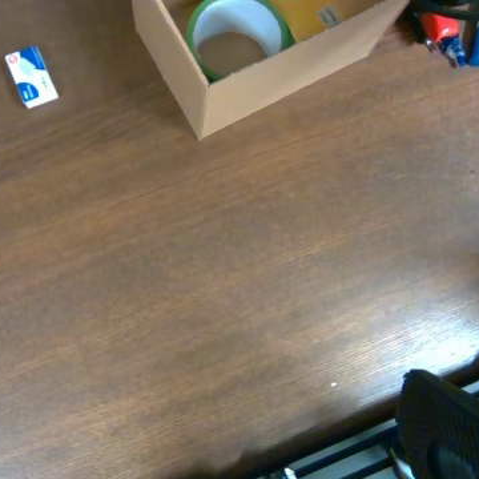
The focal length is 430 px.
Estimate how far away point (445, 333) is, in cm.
38.9
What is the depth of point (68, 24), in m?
0.42
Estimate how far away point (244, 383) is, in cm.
37.7
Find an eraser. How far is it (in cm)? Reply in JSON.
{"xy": [28, 71], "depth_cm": 39.9}
